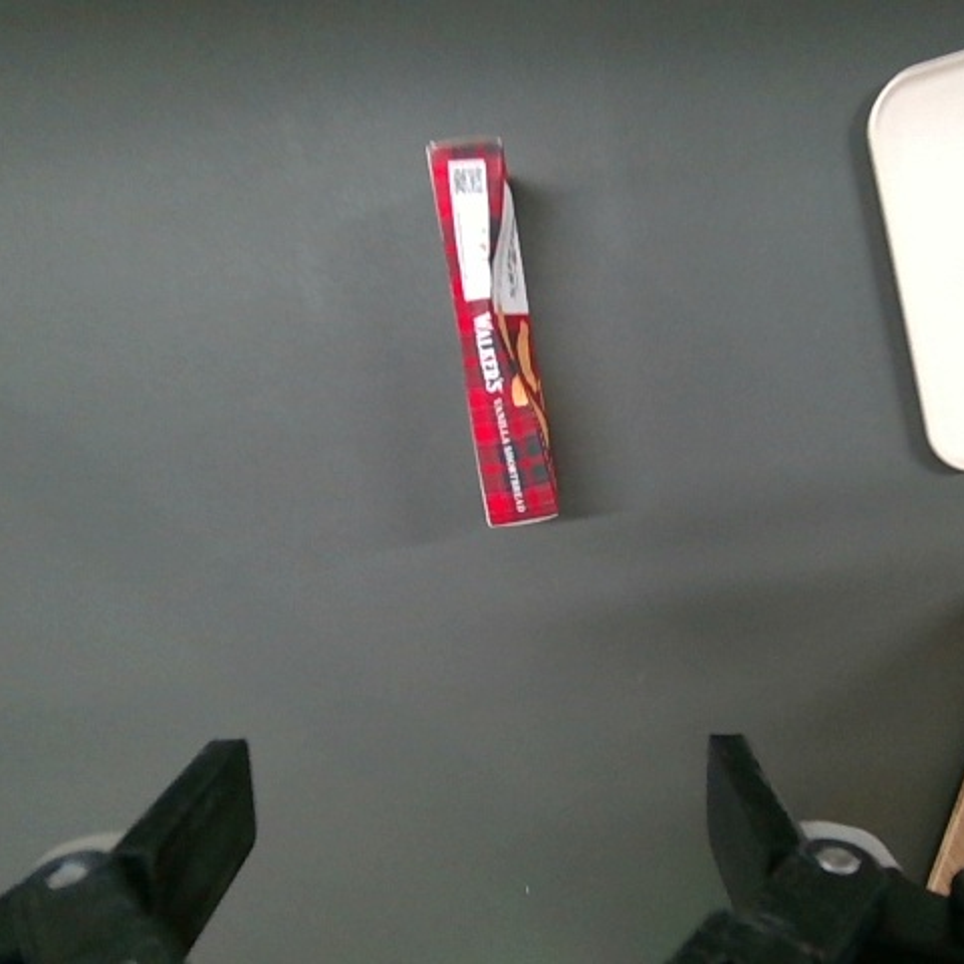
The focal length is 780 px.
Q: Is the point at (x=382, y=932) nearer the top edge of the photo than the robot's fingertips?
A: No.
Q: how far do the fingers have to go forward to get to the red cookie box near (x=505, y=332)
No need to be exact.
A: Approximately 0.29 m.
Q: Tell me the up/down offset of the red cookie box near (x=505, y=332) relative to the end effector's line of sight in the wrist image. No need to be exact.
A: Should be 0.09 m up.
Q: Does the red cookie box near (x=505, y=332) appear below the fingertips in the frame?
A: No.
